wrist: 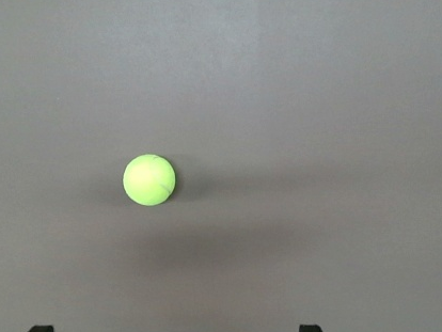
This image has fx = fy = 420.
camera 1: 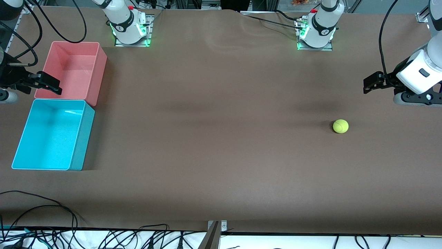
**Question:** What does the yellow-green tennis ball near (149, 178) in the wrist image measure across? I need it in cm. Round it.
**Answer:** Just about 6 centimeters.

